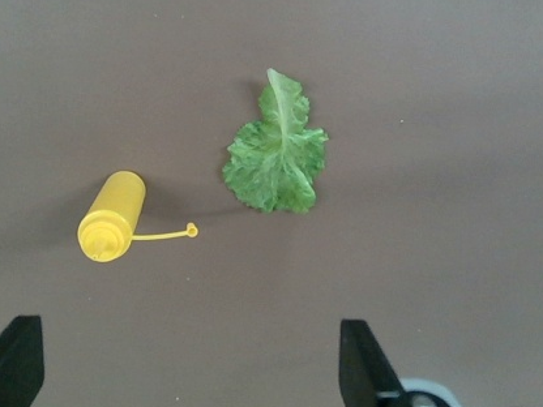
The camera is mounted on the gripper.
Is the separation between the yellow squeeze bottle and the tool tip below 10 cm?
No
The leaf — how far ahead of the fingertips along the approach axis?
41.1 cm
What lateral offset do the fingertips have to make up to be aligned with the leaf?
6.5 cm to the right
